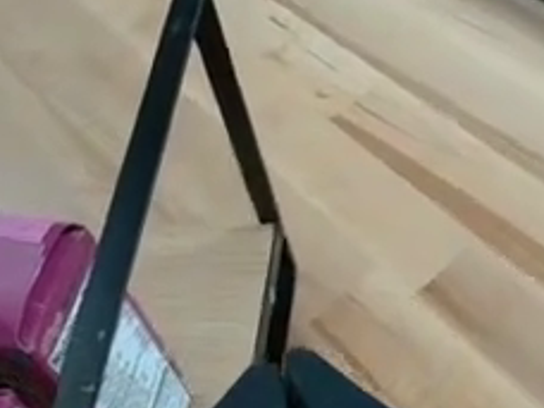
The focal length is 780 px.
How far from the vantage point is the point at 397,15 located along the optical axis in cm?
48.5

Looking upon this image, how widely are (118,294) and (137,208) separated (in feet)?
0.083

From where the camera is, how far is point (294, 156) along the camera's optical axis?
0.436 m

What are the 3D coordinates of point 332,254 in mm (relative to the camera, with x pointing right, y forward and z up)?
(30, 393, -26)

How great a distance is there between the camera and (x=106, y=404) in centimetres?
23.6

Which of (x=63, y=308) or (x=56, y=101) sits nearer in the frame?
(x=63, y=308)

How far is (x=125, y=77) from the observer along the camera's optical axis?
19.77 inches

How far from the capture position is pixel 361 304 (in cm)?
37.4

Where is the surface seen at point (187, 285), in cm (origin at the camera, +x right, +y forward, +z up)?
(-3.9, 34.5, -3.7)

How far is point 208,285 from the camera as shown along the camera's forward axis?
1.123 feet

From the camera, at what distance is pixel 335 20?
19.42 inches

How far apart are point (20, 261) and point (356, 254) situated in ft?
0.699

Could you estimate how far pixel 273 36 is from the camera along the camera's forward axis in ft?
1.625

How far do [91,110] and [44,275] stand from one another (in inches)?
11.62

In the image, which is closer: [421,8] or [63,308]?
[63,308]

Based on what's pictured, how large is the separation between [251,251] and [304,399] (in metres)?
0.263

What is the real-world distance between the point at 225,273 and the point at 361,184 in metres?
0.106

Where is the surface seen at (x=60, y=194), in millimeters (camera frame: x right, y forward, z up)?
(-126, 452, 6)

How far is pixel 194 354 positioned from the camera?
323 mm

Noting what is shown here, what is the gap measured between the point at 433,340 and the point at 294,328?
2.54 inches
